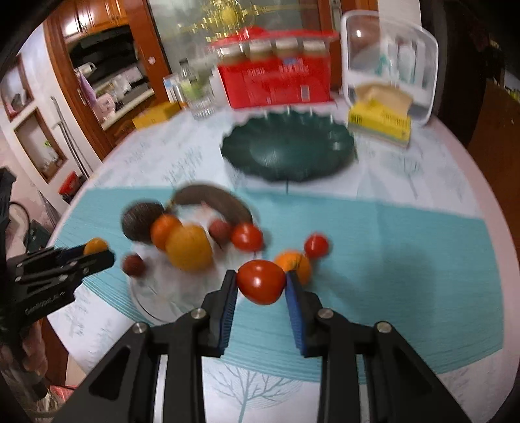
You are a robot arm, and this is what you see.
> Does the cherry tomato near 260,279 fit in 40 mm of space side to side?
Yep
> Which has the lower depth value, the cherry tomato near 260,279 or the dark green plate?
cherry tomato
